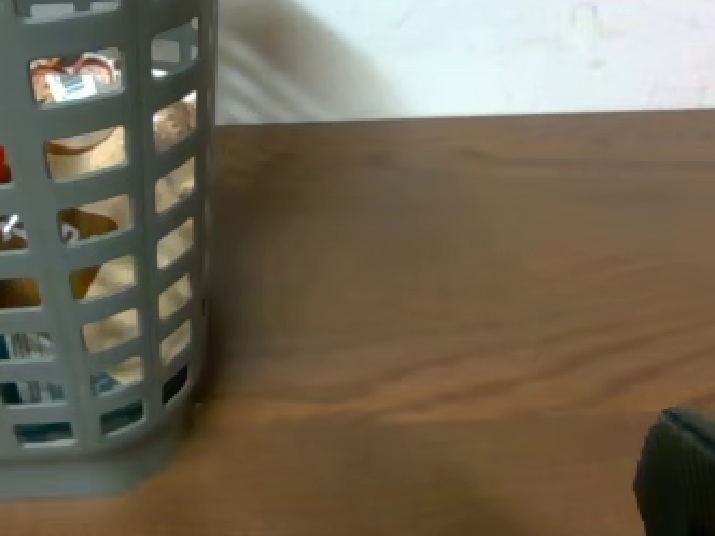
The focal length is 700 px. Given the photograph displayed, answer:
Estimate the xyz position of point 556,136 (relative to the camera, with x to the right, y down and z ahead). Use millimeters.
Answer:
(163, -110, 604)

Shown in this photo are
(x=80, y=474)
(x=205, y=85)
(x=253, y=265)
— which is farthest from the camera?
(x=253, y=265)

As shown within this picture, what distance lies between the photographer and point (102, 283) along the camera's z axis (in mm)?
223

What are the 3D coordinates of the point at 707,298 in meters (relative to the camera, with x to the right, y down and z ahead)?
(0.194, 0.016, 0.424)

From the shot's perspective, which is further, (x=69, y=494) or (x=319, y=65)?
(x=319, y=65)

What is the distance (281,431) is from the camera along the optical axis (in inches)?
12.79

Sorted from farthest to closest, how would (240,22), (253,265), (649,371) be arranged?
(240,22) → (253,265) → (649,371)

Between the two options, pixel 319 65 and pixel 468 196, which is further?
pixel 319 65

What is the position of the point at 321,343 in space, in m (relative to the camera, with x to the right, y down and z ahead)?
(-0.020, 0.040, 0.378)

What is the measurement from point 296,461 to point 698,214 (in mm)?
341

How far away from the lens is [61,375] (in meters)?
0.233

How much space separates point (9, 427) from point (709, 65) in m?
0.632

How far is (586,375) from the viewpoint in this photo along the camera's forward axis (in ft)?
1.205

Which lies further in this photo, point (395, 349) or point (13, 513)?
point (395, 349)

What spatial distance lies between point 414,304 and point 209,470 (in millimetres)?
157

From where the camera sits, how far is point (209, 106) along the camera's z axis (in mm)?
227

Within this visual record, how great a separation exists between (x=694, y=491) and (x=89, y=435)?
0.219m

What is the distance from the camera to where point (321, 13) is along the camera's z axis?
1.873 ft

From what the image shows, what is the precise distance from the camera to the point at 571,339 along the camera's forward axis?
1.280ft

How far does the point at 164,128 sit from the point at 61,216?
0.133 ft

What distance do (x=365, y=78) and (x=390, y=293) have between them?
0.264 m

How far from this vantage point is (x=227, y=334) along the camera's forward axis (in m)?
0.379

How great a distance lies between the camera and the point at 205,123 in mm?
225
